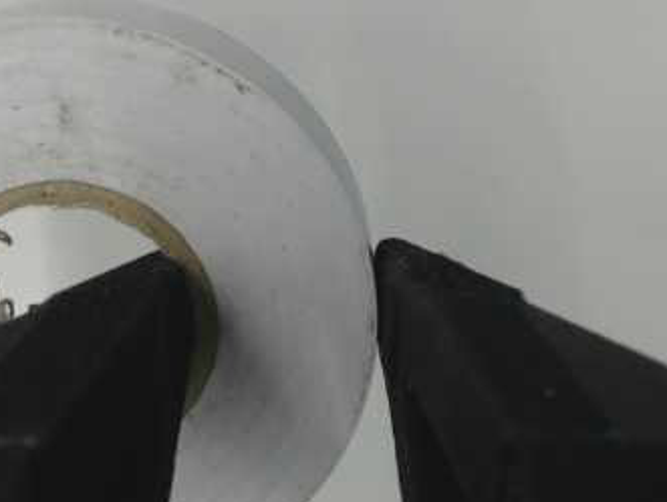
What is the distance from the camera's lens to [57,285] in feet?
0.51

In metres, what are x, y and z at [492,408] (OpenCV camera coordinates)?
(0.012, 0.012, 0.099)

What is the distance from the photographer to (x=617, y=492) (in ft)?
0.27

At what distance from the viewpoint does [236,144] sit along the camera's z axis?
0.503 ft

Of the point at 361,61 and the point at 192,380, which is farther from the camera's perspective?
the point at 361,61

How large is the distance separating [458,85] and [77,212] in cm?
12.0

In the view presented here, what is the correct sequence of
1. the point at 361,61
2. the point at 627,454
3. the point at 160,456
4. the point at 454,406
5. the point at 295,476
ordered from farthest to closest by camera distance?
the point at 361,61
the point at 295,476
the point at 160,456
the point at 454,406
the point at 627,454

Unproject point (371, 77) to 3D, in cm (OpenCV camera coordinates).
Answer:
(0.7, -3.3, 25.3)

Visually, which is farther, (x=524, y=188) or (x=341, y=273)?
(x=524, y=188)

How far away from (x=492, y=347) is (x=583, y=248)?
153 millimetres

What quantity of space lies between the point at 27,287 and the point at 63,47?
0.094 feet

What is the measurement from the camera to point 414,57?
256mm

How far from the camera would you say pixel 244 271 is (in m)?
0.16

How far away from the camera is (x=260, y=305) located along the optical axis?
157mm

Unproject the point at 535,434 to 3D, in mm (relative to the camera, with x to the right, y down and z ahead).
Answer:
(14, 13, 92)

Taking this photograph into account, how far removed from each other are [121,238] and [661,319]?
14.3cm

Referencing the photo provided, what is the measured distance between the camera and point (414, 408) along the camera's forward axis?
0.14m

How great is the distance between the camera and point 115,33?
0.15 meters

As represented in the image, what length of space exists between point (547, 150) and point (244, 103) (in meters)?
0.12

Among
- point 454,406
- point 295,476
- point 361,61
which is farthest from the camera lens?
point 361,61

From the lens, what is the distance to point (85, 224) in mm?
154

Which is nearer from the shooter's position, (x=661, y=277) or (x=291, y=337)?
(x=291, y=337)
